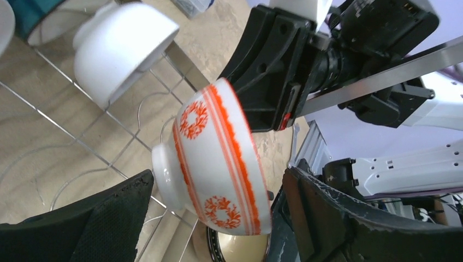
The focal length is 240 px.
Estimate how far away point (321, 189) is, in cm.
10.6
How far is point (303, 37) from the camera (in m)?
0.17
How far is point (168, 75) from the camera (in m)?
0.37
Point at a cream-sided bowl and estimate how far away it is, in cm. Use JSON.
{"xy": [219, 190], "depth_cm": 12.5}
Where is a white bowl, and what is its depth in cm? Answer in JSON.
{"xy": [123, 40], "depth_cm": 18.3}
